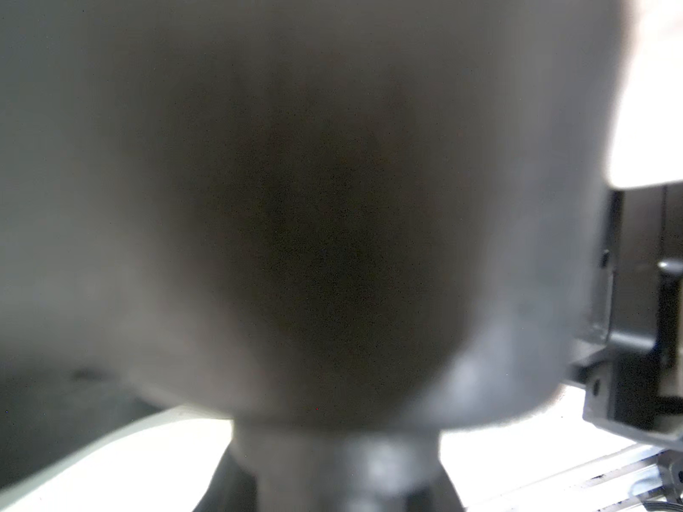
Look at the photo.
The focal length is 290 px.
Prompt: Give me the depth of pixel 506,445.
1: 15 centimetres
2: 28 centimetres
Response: 2

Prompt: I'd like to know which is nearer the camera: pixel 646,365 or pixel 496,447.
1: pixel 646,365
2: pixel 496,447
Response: 1

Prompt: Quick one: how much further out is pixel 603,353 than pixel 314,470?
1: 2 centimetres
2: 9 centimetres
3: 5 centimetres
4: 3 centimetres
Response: 3

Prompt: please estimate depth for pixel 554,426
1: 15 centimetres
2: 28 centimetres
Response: 2

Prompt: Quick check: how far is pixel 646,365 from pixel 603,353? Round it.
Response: 1 centimetre

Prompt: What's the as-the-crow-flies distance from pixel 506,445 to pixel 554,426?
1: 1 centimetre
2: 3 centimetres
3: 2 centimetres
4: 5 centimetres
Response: 4

